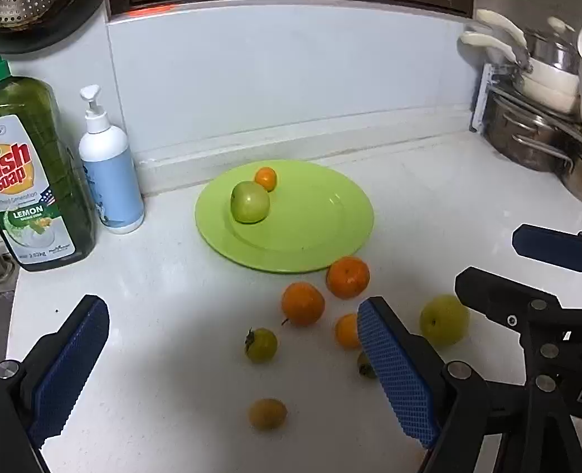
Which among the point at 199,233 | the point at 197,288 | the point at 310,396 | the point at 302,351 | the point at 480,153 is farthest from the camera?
the point at 480,153

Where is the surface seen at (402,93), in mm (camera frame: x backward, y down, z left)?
(-576, -256, -216)

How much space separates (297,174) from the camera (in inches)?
19.38

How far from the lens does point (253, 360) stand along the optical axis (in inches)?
10.92

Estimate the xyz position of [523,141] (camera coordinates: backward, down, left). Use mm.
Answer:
(-525, -163, -451)

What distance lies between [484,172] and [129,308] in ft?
2.01

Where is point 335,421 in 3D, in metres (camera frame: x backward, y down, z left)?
(-0.249, 0.149, -0.041)

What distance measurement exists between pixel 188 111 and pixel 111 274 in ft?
0.78

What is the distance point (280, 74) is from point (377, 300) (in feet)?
1.39

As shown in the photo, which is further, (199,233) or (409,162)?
(409,162)

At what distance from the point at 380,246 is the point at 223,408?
0.841 ft

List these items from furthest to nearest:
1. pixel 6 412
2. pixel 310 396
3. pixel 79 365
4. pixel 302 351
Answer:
pixel 302 351, pixel 310 396, pixel 79 365, pixel 6 412

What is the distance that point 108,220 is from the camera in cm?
37.3

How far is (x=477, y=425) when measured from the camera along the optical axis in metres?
0.06

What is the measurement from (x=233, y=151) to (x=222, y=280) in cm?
21.4

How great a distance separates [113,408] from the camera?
0.770ft

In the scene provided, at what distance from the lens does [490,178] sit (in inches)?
21.74

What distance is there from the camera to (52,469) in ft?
0.58

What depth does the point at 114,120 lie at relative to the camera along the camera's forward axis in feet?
1.26

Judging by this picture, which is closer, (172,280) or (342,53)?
(172,280)

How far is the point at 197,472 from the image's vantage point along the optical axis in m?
0.21

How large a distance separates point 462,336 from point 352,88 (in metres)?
0.41

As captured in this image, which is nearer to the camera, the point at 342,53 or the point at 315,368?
the point at 315,368
